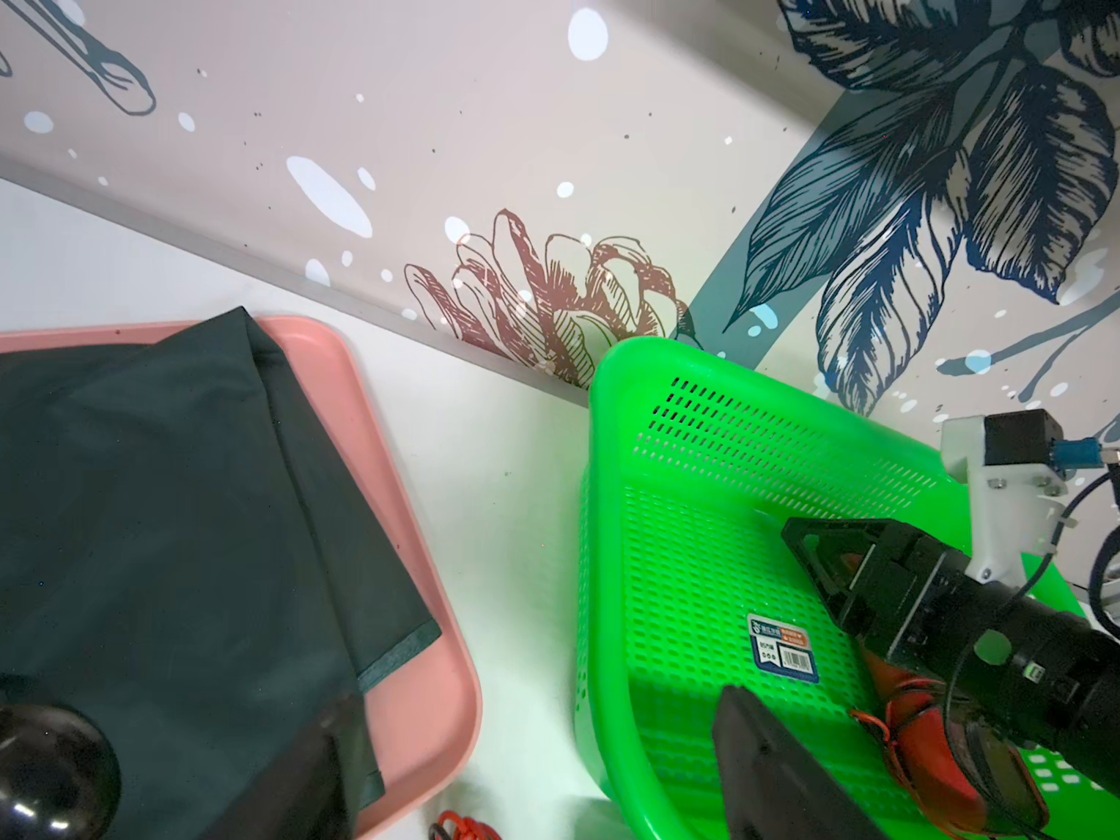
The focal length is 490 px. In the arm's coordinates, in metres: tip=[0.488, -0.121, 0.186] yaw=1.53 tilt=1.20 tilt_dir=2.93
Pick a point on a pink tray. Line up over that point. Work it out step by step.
Pink tray: at (426, 704)
Going straight down, the gripper lands at: (389, 796)
Error right in the image: about 0.011 m
Error up in the image: about 0.034 m
Image right, in the arm's axes = (cos(yaw), sin(yaw)) = (cos(1.53), sin(1.53)) = (0.041, 0.999)
Image up, in the arm's axes = (-sin(yaw), cos(yaw)) = (-0.999, 0.041)
Move = error right * image right + error up * image up = 0.011 * (0.041, 0.999) + 0.034 * (-0.999, 0.041) = (-0.034, 0.012) m
Goal = tip + move = (0.488, -0.121) + (-0.034, 0.012) = (0.454, -0.109) m
Distance to move = sqrt((-0.034)^2 + 0.012^2) = 0.036 m
Lined up before the move (within 0.02 m)? 0.036 >= 0.02, so no
